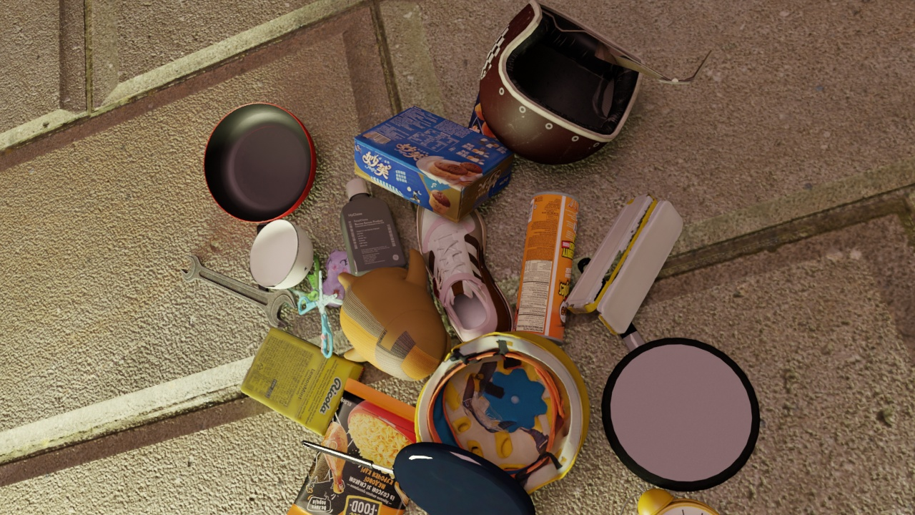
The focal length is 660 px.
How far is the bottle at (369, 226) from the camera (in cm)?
107.3
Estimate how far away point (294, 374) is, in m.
1.028
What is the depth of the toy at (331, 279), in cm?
108.9
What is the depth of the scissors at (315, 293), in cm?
106.8
